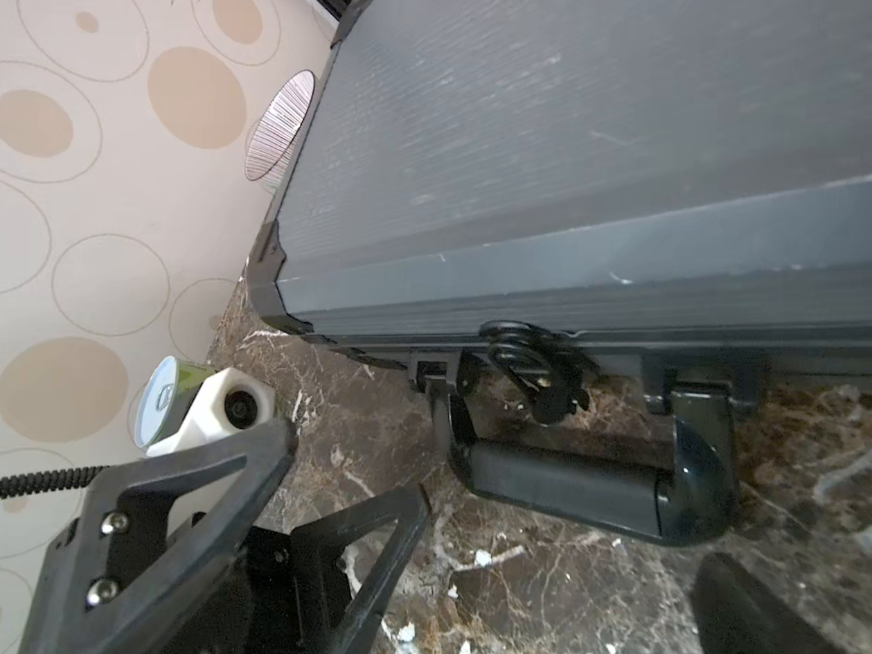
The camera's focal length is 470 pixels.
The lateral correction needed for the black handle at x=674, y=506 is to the right.
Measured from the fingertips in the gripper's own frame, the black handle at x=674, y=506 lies 2.8 inches to the right, 1.6 inches down and 2.2 inches forward.
